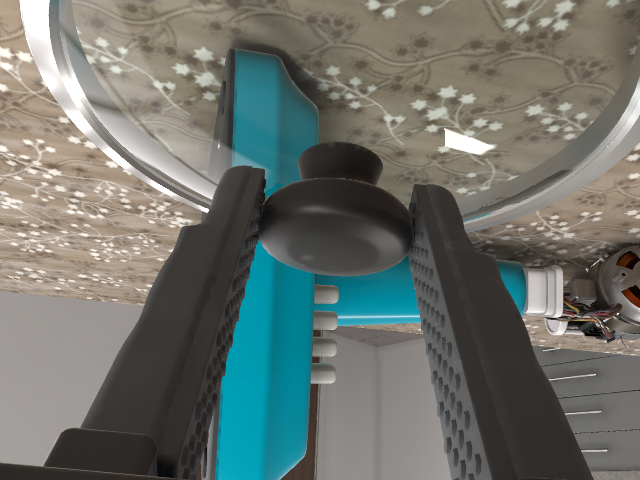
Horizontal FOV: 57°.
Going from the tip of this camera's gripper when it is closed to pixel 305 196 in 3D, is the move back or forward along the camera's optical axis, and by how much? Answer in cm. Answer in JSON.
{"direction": "back", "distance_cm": 2.8}

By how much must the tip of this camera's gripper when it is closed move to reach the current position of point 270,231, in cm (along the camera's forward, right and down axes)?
(-1.9, -1.7, 0.9)

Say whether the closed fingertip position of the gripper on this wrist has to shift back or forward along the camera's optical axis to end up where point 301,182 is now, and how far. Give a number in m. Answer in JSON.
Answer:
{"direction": "back", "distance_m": 0.025}

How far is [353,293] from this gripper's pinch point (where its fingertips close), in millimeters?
348

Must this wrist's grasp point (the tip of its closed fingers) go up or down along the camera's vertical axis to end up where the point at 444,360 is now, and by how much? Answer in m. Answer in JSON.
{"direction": "down", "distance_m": 0.033}

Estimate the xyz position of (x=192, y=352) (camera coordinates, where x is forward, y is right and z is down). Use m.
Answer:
(0.094, -0.020, 0.018)

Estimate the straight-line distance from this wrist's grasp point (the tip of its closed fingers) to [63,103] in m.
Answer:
0.091

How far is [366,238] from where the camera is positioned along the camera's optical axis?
145mm

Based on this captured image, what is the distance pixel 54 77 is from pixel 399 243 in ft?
0.361

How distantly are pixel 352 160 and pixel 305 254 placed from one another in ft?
0.091

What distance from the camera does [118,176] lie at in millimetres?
505

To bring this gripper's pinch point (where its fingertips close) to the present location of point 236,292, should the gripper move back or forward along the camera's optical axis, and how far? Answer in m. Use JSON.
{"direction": "back", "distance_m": 0.045}

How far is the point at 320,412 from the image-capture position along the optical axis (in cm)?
339.7

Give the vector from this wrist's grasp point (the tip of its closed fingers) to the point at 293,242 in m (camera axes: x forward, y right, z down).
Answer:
(-0.018, -0.011, 0.011)

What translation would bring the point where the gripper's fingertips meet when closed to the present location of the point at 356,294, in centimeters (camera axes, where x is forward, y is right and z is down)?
(34.4, 2.7, 5.8)

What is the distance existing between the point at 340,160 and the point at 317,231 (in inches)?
0.88

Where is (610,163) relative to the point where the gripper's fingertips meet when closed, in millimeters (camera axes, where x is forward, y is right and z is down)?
(19, 87, -14)

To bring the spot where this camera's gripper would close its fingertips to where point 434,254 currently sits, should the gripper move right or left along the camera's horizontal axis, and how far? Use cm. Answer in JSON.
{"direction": "right", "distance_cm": 2.0}

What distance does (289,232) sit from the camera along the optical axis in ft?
0.480

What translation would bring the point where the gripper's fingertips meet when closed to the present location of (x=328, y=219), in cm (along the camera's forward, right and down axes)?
(-2.8, -0.3, 0.6)
